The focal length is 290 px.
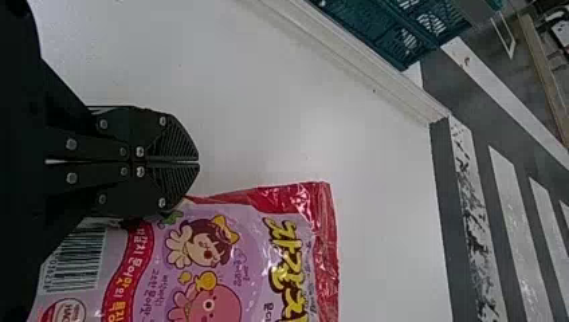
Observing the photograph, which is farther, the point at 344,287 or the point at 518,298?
the point at 518,298

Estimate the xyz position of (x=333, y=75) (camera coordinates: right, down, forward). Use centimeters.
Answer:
(5.9, -11.3, 39.0)

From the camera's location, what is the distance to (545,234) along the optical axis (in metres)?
3.001

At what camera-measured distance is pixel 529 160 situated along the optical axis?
11.514ft

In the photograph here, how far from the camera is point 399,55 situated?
480 millimetres

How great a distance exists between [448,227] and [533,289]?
1.239 metres

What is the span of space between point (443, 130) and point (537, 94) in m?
4.180

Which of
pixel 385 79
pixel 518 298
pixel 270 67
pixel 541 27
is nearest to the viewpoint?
pixel 270 67

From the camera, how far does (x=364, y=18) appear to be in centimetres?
41.8

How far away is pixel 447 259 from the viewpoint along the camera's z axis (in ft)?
5.865

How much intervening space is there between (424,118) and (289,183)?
0.323 meters

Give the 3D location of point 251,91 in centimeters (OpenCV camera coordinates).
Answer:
(-3.9, -7.0, 30.1)

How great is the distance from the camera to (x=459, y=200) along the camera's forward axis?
211.8 centimetres

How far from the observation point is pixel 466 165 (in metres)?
2.381

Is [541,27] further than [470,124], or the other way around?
[541,27]

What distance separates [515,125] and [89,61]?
457.7 centimetres

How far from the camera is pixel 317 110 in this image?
0.350m

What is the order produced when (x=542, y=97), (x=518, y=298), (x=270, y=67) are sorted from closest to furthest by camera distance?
(x=270, y=67) → (x=518, y=298) → (x=542, y=97)

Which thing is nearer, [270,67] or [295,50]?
[270,67]

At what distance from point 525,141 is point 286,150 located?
450.3cm

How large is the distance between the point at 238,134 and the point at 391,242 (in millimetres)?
223

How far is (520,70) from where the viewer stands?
480.1cm

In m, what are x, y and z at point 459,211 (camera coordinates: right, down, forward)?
(1.215, 0.368, 2.064)
